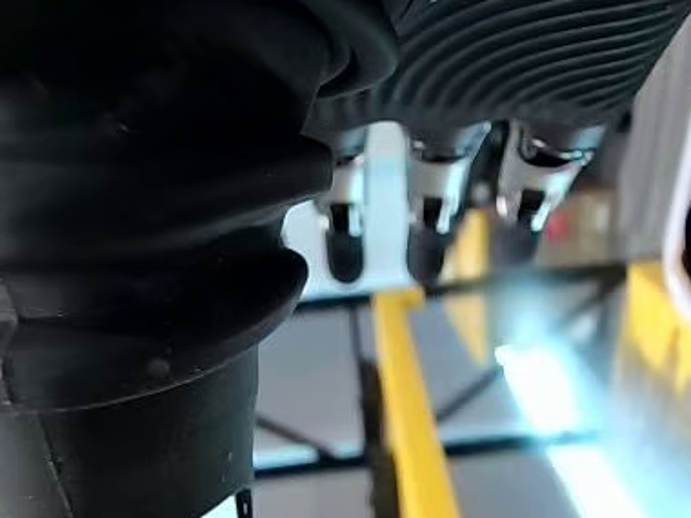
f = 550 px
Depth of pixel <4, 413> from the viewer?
6cm.

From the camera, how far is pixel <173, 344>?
6cm.

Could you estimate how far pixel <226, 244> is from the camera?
7cm.

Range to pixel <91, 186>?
6cm.

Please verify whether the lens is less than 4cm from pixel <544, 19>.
Nope.

